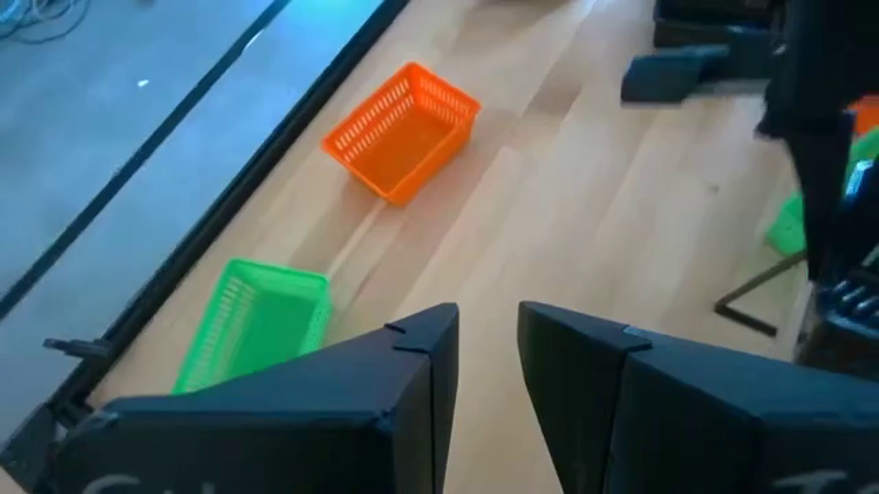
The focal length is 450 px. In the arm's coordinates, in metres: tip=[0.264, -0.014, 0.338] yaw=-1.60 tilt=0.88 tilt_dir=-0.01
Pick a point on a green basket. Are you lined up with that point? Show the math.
Green basket: at (269, 306)
Where the gripper would land if it went straight down: (460, 462)
Gap right in the picture ≈ -0.209 m
Gap up in the picture ≈ 0.156 m
Picture right, in the arm's axes = (cos(yaw), sin(yaw)) = (cos(-1.60), sin(-1.60)) = (-0.029, -1.000)
Picture up, in the arm's axes = (-sin(yaw), cos(yaw)) = (1.000, -0.029)
Move = gap right × picture right + gap up × picture up = -0.209 × (-0.029, -1.000) + 0.156 × (1.000, -0.029) = (0.162, 0.204) m
New position = tip + move = (0.264, -0.014) + (0.162, 0.204) = (0.426, 0.190) m
Length of the move = √(0.162² + 0.204²) = 0.260 m
Lined up (within 0.02 m)? 0.260 ≥ 0.02, so no
